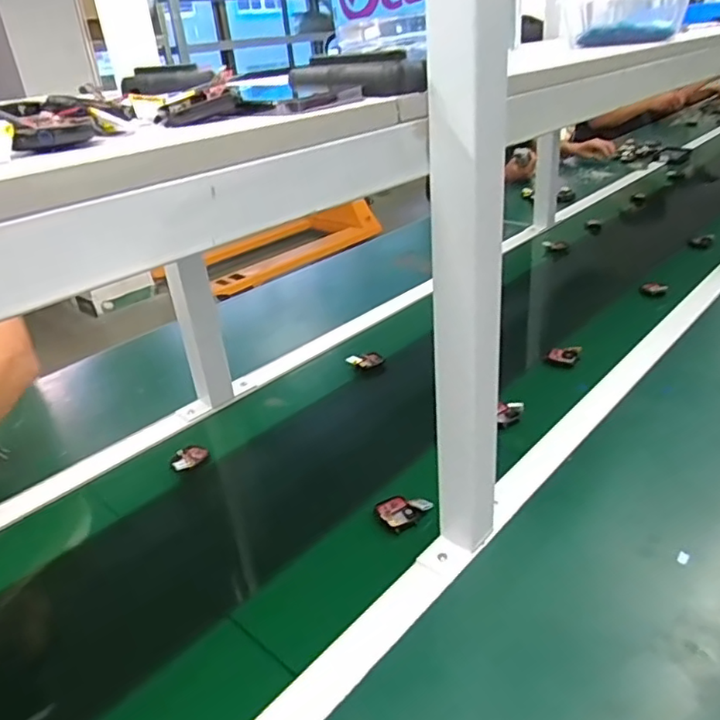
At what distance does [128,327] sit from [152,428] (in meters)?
1.718

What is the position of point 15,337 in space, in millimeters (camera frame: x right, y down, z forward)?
(-427, -27, 739)

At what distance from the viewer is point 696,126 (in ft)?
6.758

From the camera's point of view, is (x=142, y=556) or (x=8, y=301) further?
(x=142, y=556)

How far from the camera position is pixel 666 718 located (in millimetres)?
422

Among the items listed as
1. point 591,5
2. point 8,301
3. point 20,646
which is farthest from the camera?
point 20,646

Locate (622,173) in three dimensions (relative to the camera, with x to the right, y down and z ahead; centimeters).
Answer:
(74.2, -52.7, 166.8)

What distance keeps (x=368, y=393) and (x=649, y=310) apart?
509mm

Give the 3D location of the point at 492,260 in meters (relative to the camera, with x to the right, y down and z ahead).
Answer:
(0.101, -0.076, 0.450)

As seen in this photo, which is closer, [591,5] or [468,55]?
[468,55]

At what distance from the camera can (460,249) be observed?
0.437 meters

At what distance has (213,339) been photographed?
803 mm

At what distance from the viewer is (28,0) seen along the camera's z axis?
2.041m

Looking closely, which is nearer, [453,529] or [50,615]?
[453,529]

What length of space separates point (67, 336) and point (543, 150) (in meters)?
2.032

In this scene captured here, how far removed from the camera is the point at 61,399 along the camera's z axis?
1.327m

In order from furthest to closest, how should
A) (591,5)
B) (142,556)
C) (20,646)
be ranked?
(142,556)
(20,646)
(591,5)

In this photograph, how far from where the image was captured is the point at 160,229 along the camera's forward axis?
296 mm

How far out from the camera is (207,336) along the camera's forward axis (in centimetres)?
79.7

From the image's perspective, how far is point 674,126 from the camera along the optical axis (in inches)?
83.11

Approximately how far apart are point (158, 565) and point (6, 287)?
1122 mm

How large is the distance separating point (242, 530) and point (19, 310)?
0.732 meters

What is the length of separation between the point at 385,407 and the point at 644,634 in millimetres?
492
